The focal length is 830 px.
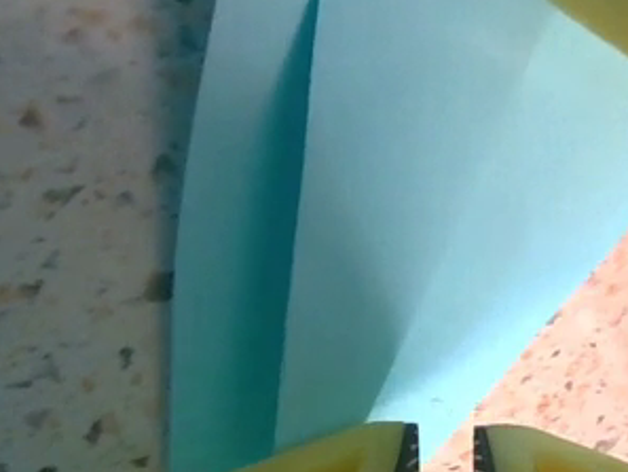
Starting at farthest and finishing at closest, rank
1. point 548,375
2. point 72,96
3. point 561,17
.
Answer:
point 548,375 → point 561,17 → point 72,96

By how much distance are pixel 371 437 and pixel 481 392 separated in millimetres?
34

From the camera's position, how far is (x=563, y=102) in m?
0.10

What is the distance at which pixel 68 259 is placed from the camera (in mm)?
77

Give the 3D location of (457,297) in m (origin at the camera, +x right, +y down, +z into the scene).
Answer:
(0.018, 0.008, 0.104)

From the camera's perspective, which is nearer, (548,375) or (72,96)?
(72,96)

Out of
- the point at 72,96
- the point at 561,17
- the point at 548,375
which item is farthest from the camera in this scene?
the point at 548,375

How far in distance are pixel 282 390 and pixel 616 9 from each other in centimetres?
5.5

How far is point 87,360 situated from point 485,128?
4.9 centimetres

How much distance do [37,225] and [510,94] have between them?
53 millimetres

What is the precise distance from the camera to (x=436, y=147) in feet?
0.30

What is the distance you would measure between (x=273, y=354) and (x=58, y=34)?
0.04 m

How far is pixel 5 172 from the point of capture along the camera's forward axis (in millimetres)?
72

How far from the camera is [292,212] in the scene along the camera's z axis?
8.7 cm

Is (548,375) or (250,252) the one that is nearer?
(250,252)

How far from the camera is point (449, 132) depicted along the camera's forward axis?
9.3cm

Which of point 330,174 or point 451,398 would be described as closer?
point 330,174

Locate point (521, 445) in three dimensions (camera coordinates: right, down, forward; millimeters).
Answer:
(20, 20, 81)

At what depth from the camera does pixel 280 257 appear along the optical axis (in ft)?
0.29

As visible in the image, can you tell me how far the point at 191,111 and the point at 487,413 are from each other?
2.58 inches

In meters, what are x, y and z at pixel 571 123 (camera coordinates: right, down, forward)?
(0.033, -0.014, 0.102)

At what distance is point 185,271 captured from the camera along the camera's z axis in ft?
0.27

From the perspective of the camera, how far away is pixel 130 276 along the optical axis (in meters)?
0.08
